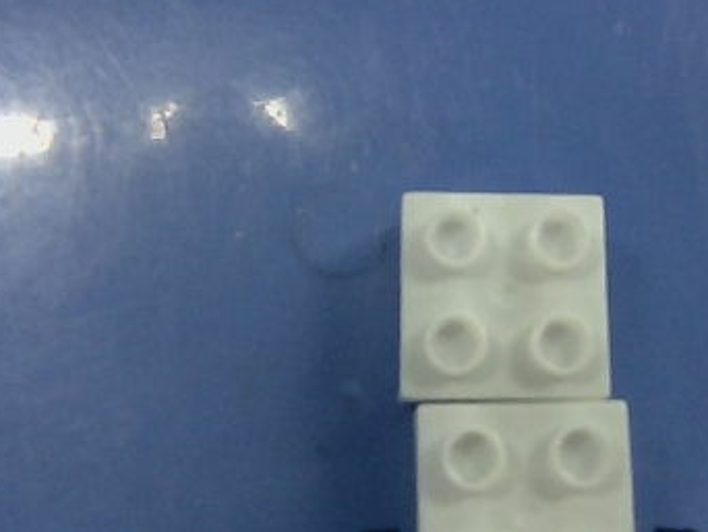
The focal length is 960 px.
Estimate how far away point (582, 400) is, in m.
0.143
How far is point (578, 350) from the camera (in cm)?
14.4
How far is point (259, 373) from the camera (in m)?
0.160
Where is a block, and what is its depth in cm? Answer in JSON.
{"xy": [526, 522], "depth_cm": 13.8}
